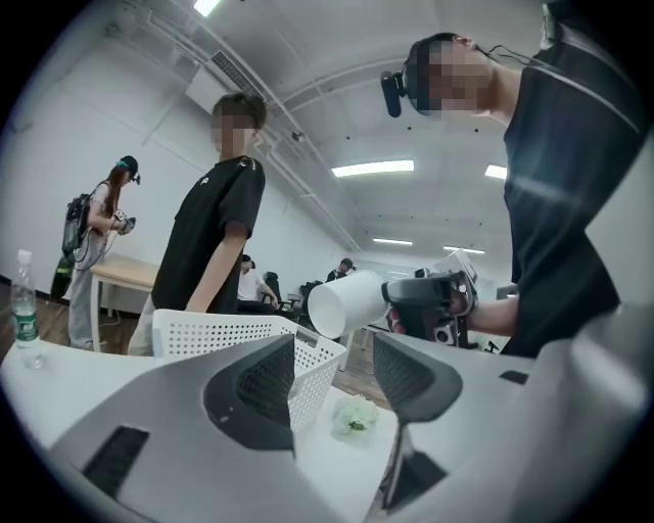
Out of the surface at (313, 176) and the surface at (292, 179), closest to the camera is the surface at (292, 179).
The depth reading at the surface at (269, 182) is 2.65 metres.
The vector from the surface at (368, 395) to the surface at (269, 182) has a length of 3.67 metres.
